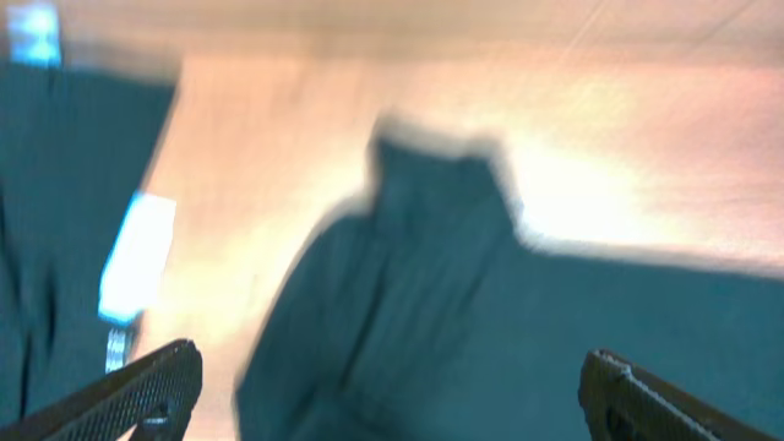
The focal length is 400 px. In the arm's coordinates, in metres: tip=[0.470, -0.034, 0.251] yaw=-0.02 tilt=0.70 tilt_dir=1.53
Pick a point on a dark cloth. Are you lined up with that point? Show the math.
Dark cloth: pixel (436, 325)
Where the gripper would land if it went straight down: (386, 332)
Gap right in the picture ≈ 0.044 m
Gap up in the picture ≈ 0.007 m
Picture right, in the arm's axes = (cos(yaw), sin(yaw)) = (cos(-0.02), sin(-0.02)) = (1.000, -0.020)
Picture up, in the arm's axes = (-sin(yaw), cos(yaw)) = (0.020, 1.000)
Move = gap right × picture right + gap up × picture up = 0.044 × (1.000, -0.020) + 0.007 × (0.020, 1.000) = (0.044, 0.006) m
Target = tip + move = (0.470, -0.034) + (0.044, 0.006) = (0.514, -0.028) m
Distance to move = √(0.044² + 0.006²) = 0.044 m
Lined up (within 0.02 m)? 0.044 ≥ 0.02, so no
